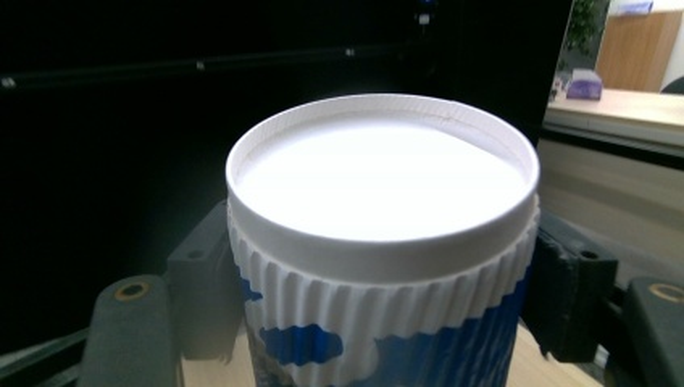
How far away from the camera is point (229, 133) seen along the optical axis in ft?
3.683

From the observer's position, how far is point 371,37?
1.311 meters

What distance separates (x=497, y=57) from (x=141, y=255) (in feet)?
4.606

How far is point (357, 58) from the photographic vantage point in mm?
1283

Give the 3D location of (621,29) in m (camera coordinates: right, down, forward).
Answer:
(3.000, -1.746, 3.723)

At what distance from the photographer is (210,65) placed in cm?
102.1

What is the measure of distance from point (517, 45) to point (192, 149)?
45.37 inches

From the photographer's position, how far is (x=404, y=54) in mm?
1404

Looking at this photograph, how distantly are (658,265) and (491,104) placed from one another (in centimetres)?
118.2

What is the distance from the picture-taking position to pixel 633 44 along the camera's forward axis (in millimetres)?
3665

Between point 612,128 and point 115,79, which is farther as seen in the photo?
point 612,128

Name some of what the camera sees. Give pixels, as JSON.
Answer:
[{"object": "top cup", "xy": [379, 266]}]

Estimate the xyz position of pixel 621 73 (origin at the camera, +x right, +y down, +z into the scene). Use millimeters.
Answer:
(3064, -1307, 3798)

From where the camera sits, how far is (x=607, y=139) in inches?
42.97

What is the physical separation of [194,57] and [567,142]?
1.211 meters

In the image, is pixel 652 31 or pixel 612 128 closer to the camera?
pixel 612 128

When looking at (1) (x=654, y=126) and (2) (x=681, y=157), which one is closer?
(2) (x=681, y=157)

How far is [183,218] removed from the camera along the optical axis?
112.8 centimetres
